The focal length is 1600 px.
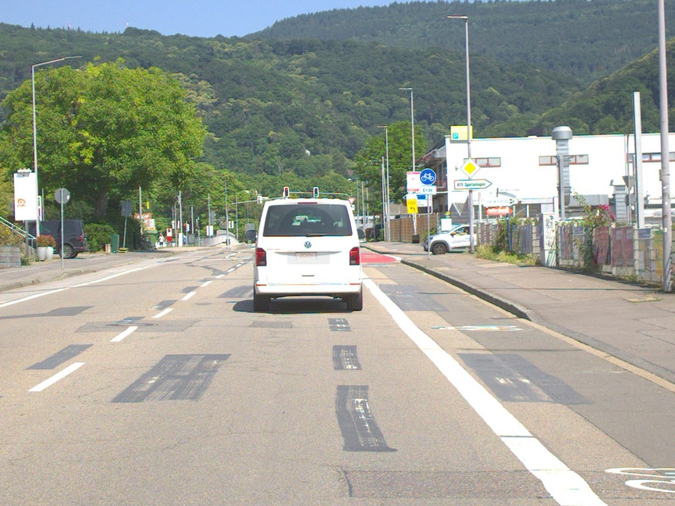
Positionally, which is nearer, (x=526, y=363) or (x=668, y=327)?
(x=526, y=363)

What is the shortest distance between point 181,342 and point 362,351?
264 centimetres

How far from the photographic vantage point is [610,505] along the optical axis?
886 cm

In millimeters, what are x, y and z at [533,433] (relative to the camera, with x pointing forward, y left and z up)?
(11798, -1436, -1314)

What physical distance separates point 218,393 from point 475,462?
14.6 feet

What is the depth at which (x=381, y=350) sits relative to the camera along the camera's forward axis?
1901 cm

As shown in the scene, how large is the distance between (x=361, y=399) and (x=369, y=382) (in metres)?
1.36

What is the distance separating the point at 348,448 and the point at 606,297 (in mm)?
17386

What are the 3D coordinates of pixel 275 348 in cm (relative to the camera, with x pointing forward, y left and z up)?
(1939, 75, -115)

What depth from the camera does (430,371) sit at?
1638cm

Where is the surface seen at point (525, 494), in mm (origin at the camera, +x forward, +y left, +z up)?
(9237, -1078, -1374)

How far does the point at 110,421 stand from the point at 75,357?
6.00 m

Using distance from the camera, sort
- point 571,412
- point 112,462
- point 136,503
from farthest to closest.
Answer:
1. point 571,412
2. point 112,462
3. point 136,503

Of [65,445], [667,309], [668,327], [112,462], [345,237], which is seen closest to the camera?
[112,462]

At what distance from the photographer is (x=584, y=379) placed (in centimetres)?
1579

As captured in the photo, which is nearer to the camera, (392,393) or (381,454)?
(381,454)

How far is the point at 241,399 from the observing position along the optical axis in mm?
13846

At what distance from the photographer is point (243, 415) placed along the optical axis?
1271cm

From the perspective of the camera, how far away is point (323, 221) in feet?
87.5

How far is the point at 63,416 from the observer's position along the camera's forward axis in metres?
12.7

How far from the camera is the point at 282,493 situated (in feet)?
30.0

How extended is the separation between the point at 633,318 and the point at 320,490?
49.4ft

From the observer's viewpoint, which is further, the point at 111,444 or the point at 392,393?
the point at 392,393
